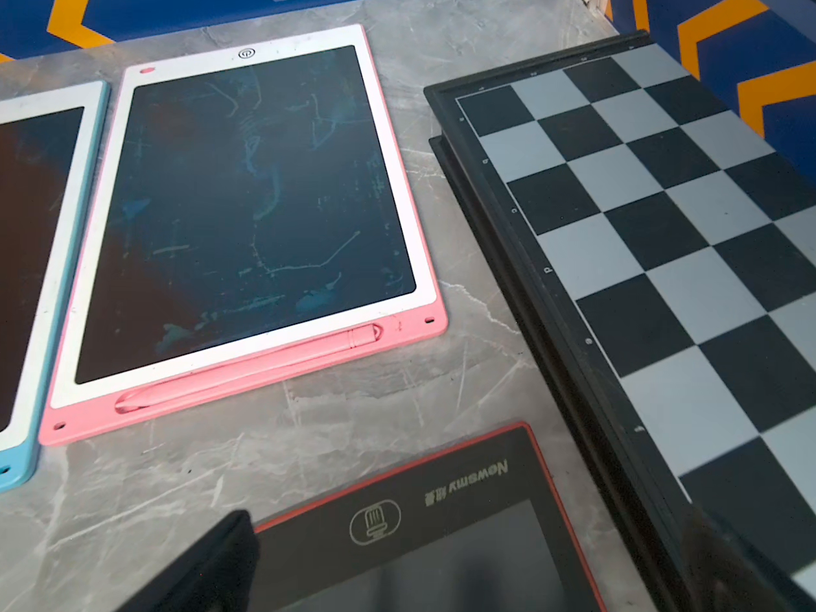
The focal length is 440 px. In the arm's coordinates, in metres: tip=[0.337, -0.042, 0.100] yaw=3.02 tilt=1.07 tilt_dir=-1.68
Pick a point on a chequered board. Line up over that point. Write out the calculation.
Chequered board: at (770, 309)
Going straight down, the gripper lands at: (479, 566)
Offset right in the picture: about 0.124 m
Offset up in the picture: about 0.086 m
Picture right, in the arm's axes = (cos(yaw), sin(yaw)) = (cos(3.02), sin(3.02)) = (-0.993, 0.121)
Picture up, in the arm's axes = (-sin(yaw), cos(yaw)) = (-0.121, -0.993)
Move = offset right * picture right + offset up * picture up = 0.124 * (-0.993, 0.121) + 0.086 * (-0.121, -0.993) = (-0.134, -0.070) m
New position = tip + move = (0.337, -0.042) + (-0.134, -0.070) = (0.203, -0.112) m
Length of the move = sqrt((-0.134)^2 + (-0.070)^2) = 0.151 m
Lined up before moving (within 0.02 m)? 0.151 >= 0.02, so no
